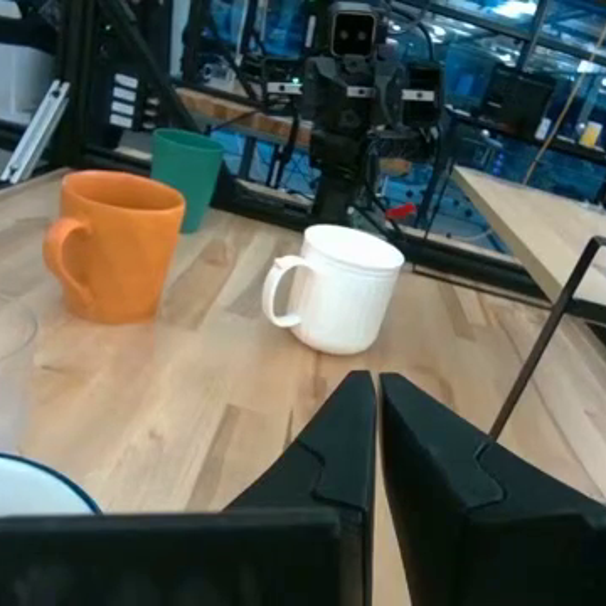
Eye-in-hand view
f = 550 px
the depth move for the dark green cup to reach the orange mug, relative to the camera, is closer
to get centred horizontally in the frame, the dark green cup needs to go right.
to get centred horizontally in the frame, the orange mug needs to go right.
